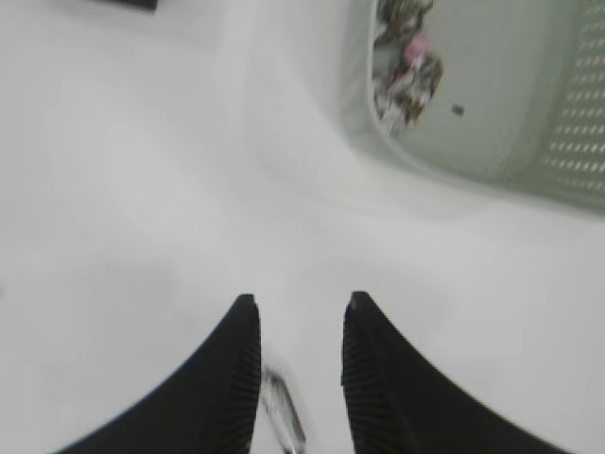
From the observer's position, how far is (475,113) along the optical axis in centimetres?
27.2

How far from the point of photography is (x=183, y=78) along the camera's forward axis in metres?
0.247

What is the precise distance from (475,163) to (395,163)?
4.9cm

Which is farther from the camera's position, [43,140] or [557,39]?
[557,39]

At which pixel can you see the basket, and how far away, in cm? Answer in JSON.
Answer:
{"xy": [577, 124], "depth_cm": 26.0}

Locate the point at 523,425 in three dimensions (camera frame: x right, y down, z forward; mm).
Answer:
(134, 133, 286)

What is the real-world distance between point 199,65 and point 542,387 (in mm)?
276

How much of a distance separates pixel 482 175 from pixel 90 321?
0.762ft

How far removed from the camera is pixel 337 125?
260 millimetres

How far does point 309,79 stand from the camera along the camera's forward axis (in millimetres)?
257

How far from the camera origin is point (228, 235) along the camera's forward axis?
253mm

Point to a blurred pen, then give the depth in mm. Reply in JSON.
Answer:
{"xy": [285, 411], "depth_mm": 256}

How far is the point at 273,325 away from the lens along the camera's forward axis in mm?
259

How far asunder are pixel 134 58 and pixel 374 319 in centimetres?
20.4

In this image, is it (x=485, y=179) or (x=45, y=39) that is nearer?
(x=45, y=39)

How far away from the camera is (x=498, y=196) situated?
27.6 cm

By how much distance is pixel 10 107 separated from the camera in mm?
234

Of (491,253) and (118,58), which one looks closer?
(118,58)

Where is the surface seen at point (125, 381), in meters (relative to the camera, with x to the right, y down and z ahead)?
(-0.095, 0.092, 0.249)
